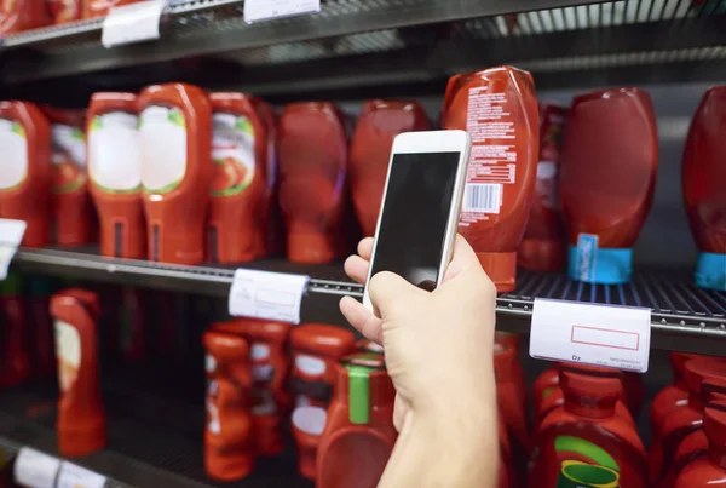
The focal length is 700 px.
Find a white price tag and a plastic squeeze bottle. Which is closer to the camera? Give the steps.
White price tag: at (591, 334), depth ≈ 51.9 cm
Plastic squeeze bottle: at (496, 164), depth ≈ 58.3 cm
Compare the depths: 51.9 < 58.3
Closer: white price tag
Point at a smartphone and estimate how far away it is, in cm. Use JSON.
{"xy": [420, 207], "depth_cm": 55.0}
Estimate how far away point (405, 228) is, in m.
0.551
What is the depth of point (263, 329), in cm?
78.8
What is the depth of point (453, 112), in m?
0.613
